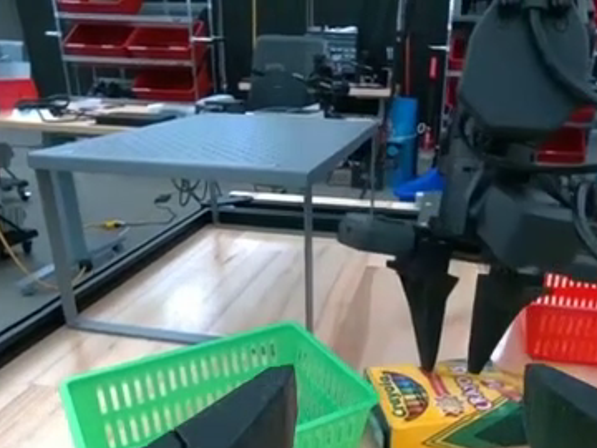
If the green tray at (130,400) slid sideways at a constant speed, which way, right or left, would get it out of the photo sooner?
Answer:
left
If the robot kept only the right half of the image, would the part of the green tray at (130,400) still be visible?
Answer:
no
